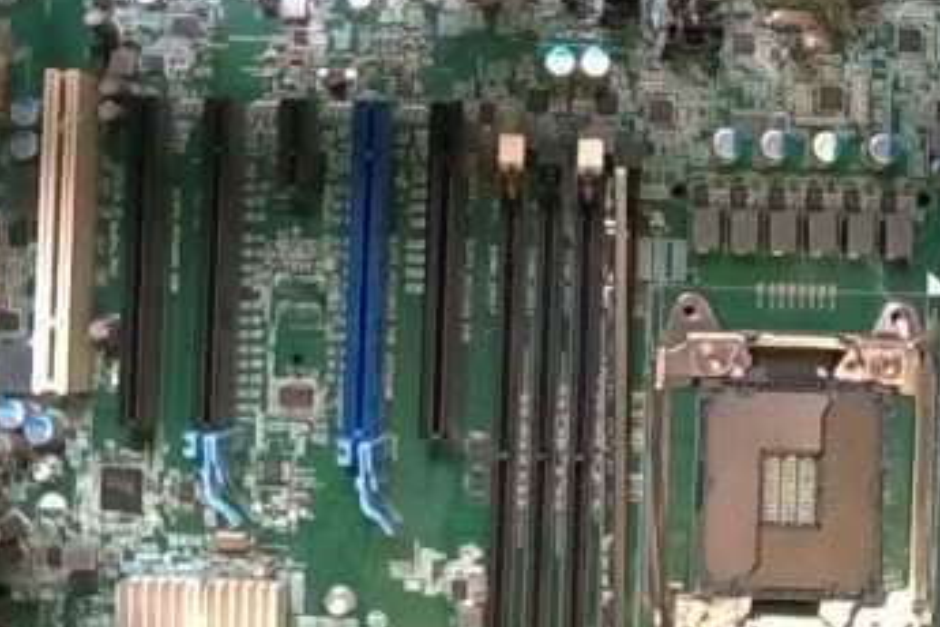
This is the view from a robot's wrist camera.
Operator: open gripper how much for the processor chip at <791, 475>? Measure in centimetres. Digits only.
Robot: 4.9
